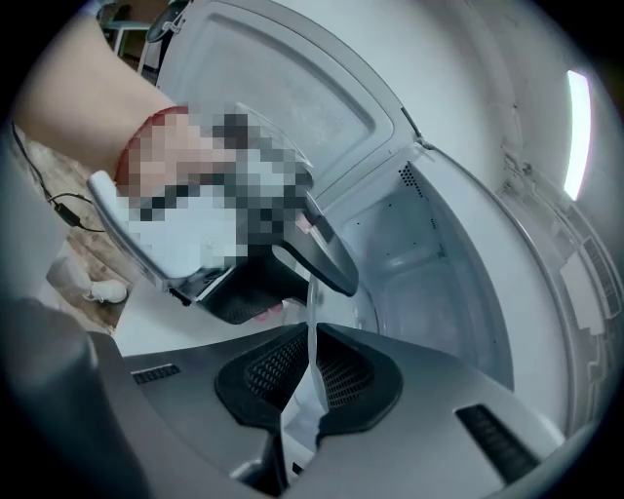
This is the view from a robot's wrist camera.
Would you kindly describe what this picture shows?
A wide-angle view from a gripper shows a white appliance with its door open, a person's arm reaching in from the upper left with the hand area blurred out, and a dark gripper in the foreground.
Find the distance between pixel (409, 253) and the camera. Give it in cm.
About 30.3 cm
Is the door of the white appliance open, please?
Yes, it's open.
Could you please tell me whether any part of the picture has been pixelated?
Yes, near the upper left.
